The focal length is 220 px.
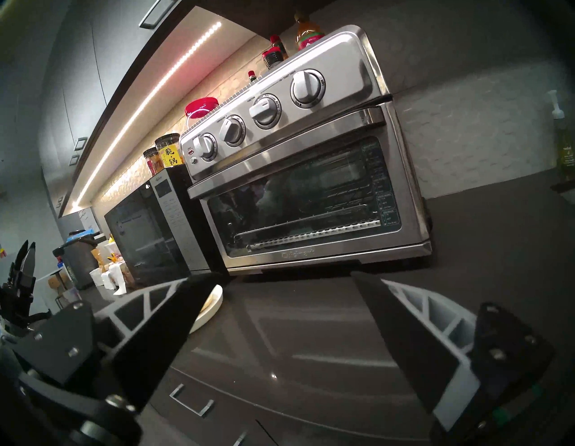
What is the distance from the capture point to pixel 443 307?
6.8cm

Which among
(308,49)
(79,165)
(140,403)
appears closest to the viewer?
(140,403)

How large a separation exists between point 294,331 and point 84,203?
231.8cm

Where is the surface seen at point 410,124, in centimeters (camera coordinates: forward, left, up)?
(54.4, -33.4, 24.8)

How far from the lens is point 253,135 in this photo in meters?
0.341

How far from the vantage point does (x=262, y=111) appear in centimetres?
29.9

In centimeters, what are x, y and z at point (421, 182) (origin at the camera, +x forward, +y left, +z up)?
(57.6, -38.1, 9.9)

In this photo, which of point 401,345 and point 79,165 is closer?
point 401,345

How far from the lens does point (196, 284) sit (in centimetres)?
9.3

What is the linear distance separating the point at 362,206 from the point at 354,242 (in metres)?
0.055

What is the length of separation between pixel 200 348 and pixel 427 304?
0.347 meters

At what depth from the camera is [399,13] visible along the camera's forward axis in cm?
44.5

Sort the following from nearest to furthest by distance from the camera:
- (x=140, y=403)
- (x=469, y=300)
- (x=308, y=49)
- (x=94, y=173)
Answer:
(x=140, y=403) → (x=469, y=300) → (x=308, y=49) → (x=94, y=173)

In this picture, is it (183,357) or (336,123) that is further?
(183,357)

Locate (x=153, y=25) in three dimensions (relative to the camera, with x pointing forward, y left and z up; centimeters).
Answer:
(39.8, 30.2, 44.0)

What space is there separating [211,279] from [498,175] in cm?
71.0

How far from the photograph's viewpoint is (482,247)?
0.293 m

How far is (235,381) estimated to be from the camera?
23.1 cm

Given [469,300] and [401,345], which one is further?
[469,300]

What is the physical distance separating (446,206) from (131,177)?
161.2 centimetres

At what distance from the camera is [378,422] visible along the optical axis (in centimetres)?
13.9

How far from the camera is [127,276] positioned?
2.611ft

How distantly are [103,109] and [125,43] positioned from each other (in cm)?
25.0
